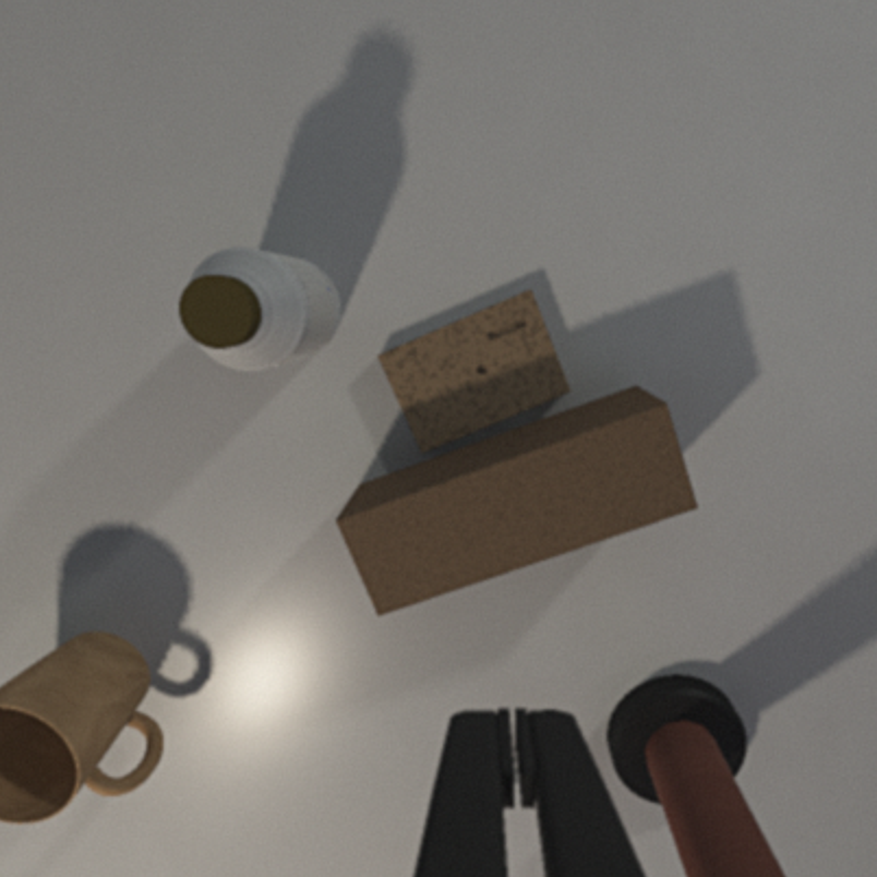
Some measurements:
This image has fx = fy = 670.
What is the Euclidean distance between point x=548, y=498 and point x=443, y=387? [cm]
9.4
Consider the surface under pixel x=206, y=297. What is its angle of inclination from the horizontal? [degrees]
0
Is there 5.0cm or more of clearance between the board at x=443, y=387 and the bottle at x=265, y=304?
No.
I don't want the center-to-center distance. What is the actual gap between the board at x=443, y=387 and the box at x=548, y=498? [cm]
0.7
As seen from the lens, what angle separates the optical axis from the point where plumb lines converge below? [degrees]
12
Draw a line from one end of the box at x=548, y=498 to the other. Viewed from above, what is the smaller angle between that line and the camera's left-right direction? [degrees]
21
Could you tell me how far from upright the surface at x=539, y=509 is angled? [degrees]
90
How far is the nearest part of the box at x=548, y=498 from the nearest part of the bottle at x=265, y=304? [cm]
8.3
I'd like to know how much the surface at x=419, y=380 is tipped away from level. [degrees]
0
